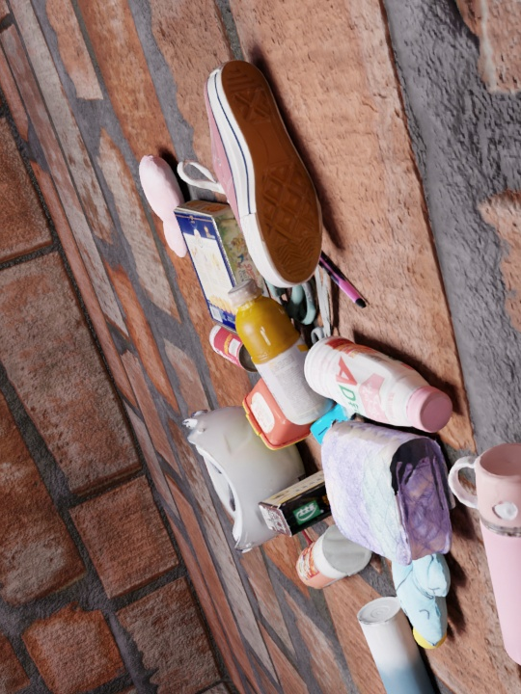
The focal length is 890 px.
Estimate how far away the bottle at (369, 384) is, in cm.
89.2
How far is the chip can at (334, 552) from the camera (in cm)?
129.5
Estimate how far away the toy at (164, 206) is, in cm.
136.8
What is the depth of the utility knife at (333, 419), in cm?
110.4
